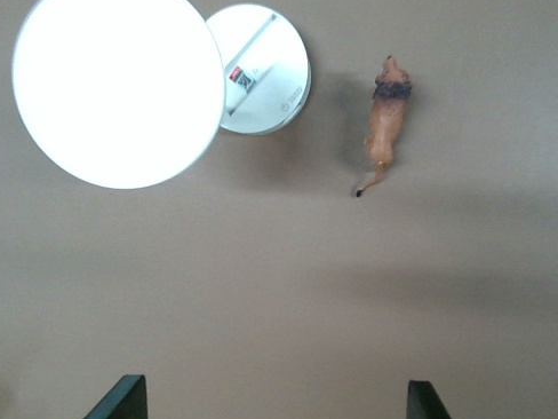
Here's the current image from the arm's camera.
### Distance from the surface at (367, 199) to the surface at (399, 103), in centimetres? Round it. Number only.
11

### Let me know the depth of the surface at (64, 196). Use centimetres. Round it. Number only.
51

### Can you tell if the surface at (545, 58) is closer to the camera than the surface at (28, 174)? Answer yes or no.
Yes.

### Along the viewing direction, how far away is the surface at (367, 199), in centimetres? Round it. Number only.
47

### From the camera's point of view, is the surface at (93, 378) or the surface at (399, 103) farther away?
surface at (93, 378)

### Let me know the depth of the surface at (20, 253). Use centimetres. Round it. Number only.
53

